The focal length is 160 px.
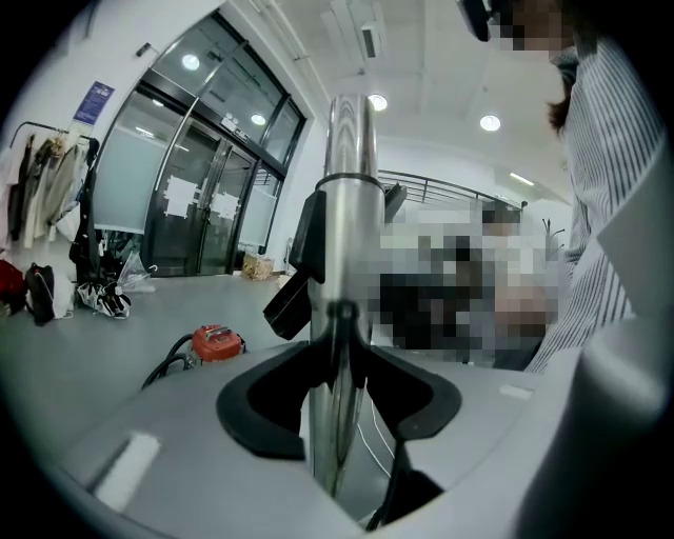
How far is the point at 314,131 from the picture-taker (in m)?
3.853

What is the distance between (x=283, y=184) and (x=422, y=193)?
376.9 centimetres

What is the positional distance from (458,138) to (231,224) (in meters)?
6.651

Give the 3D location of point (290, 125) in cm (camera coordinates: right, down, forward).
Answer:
(-128.5, -393.6, 349.7)

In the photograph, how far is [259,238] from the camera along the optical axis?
3713 mm

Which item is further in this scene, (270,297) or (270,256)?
(270,256)

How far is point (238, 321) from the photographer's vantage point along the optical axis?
5.064 feet

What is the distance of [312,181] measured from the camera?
4.522m

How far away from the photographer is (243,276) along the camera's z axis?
3199 mm

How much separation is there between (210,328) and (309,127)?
5.275 m

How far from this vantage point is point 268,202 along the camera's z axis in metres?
3.636

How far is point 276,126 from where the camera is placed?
10.154 feet

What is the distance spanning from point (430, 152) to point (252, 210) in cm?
516.4

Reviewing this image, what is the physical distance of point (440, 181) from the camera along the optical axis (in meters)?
3.607

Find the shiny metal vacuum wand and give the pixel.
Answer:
[347, 210]

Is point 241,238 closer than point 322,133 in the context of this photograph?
Yes

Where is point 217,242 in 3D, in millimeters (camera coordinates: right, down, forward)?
(-2260, -447, 2607)

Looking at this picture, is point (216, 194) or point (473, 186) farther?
point (473, 186)
